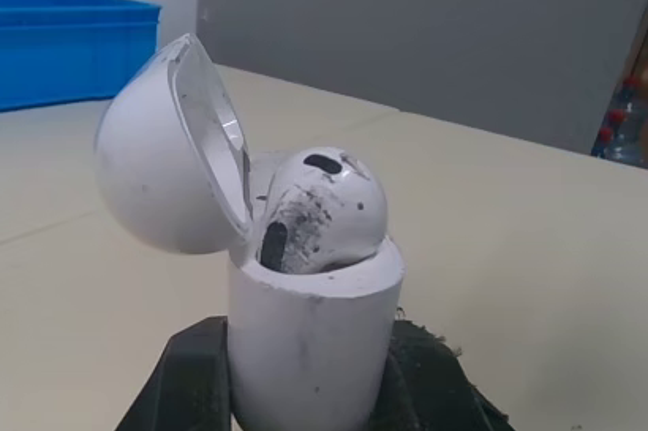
- position of the lid wrt camera, x right, y down, z forward, units centimeters?
= (-0.8, -1.5, 6.5)
- Express the location of the earbud relative to the camera as a 3D vector in centimeters, with the axes being x right, y down, z forward.
= (0.8, -0.8, 6.7)
